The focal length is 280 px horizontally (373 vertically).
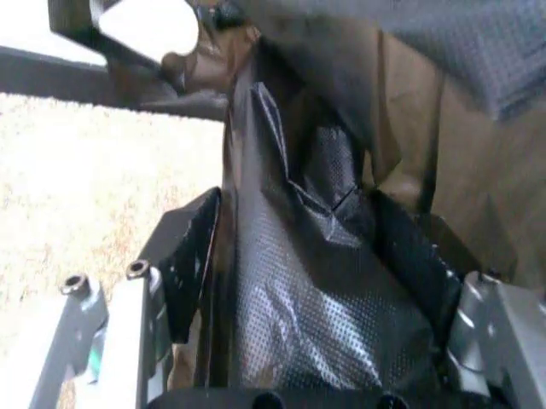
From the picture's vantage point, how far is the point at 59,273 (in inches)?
10.73

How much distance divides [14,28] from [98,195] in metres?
0.176

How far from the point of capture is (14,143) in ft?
1.059

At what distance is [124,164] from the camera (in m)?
0.374

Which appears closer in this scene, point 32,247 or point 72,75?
point 32,247

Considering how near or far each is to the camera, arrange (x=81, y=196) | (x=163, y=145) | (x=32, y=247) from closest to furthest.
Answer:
(x=32, y=247) < (x=81, y=196) < (x=163, y=145)

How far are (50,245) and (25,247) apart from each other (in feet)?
0.069

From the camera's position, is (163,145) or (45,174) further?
(163,145)

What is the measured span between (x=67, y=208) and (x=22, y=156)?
0.243 ft

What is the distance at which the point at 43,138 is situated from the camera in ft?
1.120

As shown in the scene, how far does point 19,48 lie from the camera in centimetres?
33.6

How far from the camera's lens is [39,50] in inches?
13.57

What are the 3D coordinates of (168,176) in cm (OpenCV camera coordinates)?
(-14.7, -3.1, 39.3)

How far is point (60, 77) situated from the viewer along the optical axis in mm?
365

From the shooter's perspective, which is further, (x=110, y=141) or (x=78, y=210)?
(x=110, y=141)

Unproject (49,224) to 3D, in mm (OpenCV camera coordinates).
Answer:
(-243, 15, 299)

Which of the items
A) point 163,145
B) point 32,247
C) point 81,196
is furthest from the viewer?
point 163,145

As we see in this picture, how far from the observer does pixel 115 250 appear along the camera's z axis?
1.023 ft

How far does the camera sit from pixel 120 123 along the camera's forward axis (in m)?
0.399

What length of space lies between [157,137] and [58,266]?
0.627 feet

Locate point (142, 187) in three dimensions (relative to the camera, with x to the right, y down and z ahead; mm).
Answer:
(-172, -18, 368)

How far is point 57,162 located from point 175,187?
0.140 metres

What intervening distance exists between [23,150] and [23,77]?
0.082 metres
